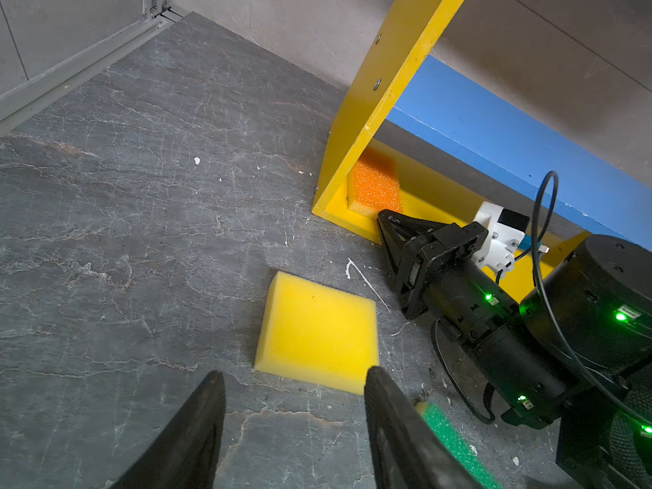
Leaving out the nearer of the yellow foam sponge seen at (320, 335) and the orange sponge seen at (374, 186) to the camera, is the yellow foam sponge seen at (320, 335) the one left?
No.

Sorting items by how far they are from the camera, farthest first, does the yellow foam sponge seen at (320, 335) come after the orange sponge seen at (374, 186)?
Yes.

